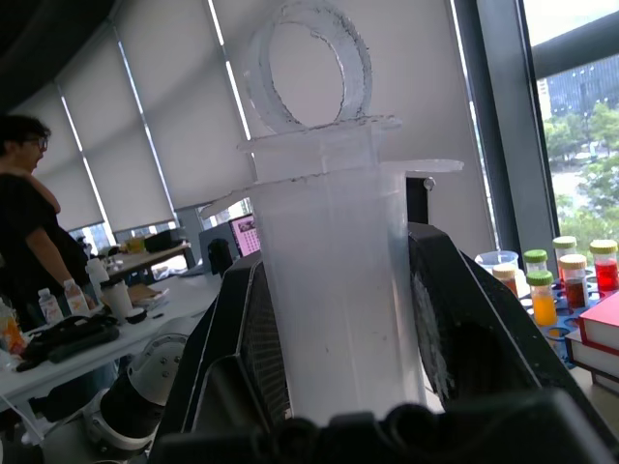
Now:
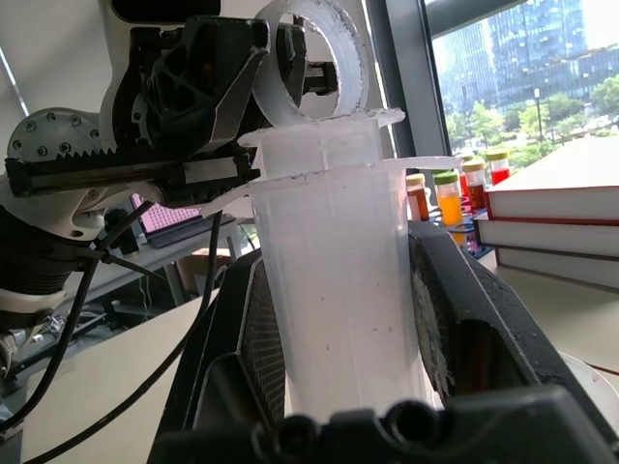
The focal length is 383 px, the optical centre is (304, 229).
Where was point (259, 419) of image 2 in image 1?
on the gripper
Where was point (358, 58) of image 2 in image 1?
moved
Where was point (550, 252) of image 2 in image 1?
out of view
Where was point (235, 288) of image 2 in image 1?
on the gripper
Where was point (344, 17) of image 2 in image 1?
moved
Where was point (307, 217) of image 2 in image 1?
moved
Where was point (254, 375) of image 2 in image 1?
on the gripper
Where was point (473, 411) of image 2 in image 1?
on the gripper
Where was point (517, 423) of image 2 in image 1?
on the gripper
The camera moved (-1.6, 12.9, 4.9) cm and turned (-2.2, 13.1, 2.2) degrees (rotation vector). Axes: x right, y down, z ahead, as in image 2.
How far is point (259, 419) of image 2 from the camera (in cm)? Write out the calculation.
Same point in image 1: it moves with the camera, so can't triangulate
Depth by eye ≈ 6.4 cm
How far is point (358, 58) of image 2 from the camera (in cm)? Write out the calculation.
Same point in image 1: it moved, so can't triangulate
Depth by eye ≈ 8.4 cm
